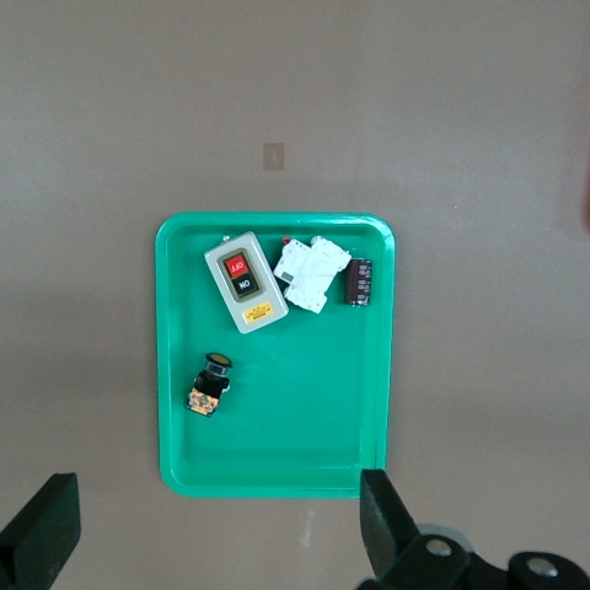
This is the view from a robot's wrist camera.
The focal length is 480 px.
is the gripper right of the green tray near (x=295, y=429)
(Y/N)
N
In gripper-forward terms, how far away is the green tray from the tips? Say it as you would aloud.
forty centimetres
